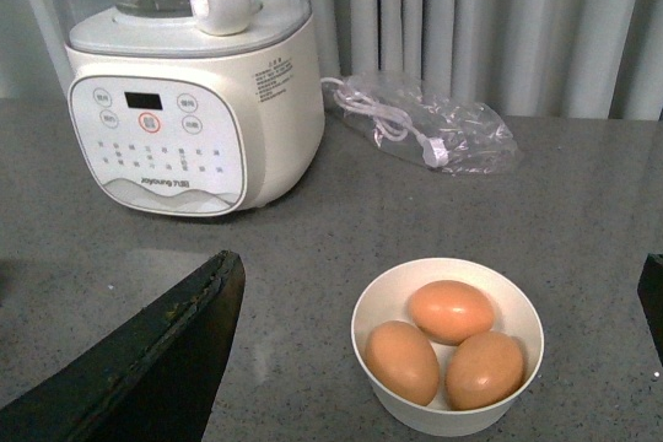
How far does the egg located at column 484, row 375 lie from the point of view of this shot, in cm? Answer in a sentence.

Relative to the camera, the egg located at column 484, row 375 sits at a depth of 27.8 cm.

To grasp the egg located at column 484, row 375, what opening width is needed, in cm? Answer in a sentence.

For the egg located at column 484, row 375, the width is 4.9 cm.

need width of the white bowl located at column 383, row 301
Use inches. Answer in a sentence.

Edge to edge, the white bowl located at column 383, row 301 spans 4.6 in.

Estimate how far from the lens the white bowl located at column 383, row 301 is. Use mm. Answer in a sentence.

Measured from the camera, the white bowl located at column 383, row 301 is 335 mm away.

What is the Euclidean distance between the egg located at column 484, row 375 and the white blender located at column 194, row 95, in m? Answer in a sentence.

The segment joining the egg located at column 484, row 375 and the white blender located at column 194, row 95 has a length of 0.285 m.

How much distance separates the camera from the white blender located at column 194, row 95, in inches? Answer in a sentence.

The range from the camera to the white blender located at column 194, row 95 is 14.8 in.

